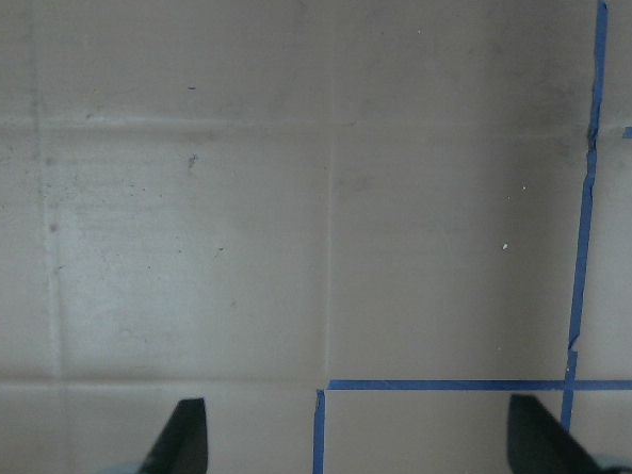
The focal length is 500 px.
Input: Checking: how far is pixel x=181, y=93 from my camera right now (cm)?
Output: about 42.4 centimetres
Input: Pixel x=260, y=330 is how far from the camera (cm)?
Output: about 45.9 centimetres
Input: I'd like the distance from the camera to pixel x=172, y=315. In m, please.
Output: about 0.455 metres
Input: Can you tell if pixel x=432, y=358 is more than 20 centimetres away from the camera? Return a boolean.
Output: true
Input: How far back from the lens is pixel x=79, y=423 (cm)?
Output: about 46.9 centimetres
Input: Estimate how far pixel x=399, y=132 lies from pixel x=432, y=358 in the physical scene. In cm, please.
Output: about 21.2 centimetres
